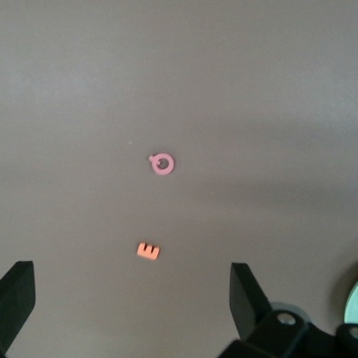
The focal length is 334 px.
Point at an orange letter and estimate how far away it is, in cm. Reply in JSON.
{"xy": [148, 250], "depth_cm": 52.6}
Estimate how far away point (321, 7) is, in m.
0.463
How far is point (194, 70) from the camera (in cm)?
48.7
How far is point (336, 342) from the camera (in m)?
0.098
